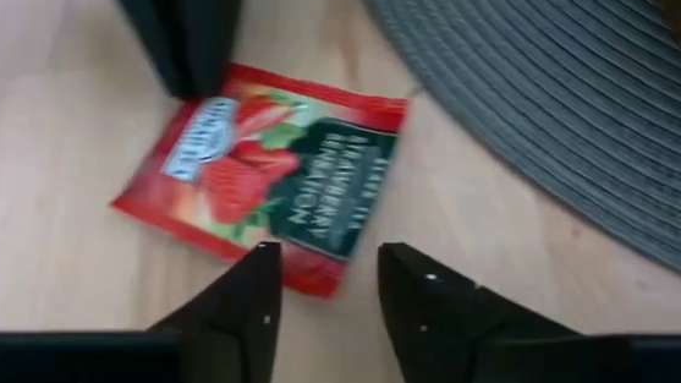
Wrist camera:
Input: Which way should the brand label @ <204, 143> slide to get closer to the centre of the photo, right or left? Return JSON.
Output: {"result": "right"}
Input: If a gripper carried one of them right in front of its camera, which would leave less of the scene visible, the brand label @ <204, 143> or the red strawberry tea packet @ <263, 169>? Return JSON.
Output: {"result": "the red strawberry tea packet"}
